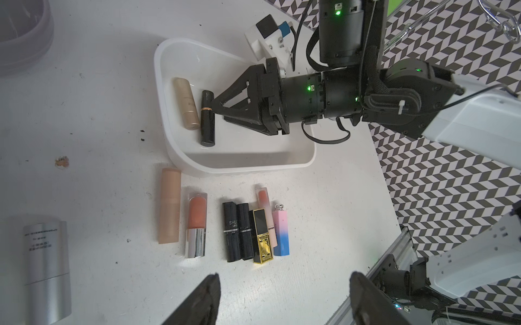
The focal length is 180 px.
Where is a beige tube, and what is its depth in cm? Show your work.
Location: (181, 85)
Edges: (179, 78), (193, 129)
Size in pixels = sqrt((193 - 179)^2 + (129 - 78)^2) = 53 px
True size: about 7.7 cm
Depth = focal length * true size / size in pixels = 180 * 7.7 / 53 = 26.2 cm
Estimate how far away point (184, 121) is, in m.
0.27
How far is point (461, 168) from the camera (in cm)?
58.8
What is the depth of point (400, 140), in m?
0.70
